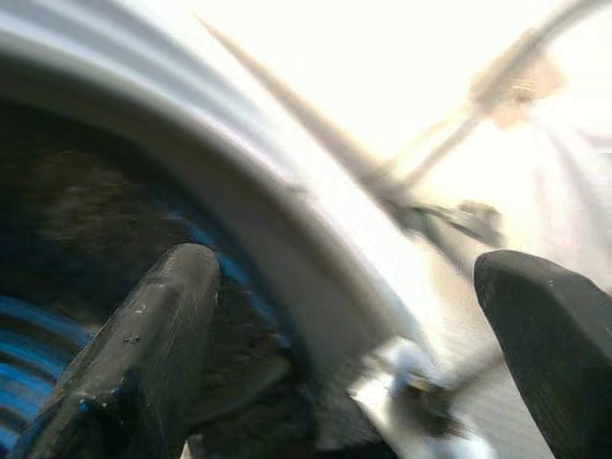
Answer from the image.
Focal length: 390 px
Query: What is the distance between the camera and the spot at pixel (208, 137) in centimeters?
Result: 24.5 centimeters
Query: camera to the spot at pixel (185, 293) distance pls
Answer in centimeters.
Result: 7.5 centimeters
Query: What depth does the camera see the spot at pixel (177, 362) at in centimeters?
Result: 7.0 centimeters
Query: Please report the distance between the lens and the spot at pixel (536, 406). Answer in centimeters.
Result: 7.6 centimeters
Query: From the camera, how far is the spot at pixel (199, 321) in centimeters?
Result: 8.0 centimeters
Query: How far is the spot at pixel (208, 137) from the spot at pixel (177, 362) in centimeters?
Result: 19.7 centimeters
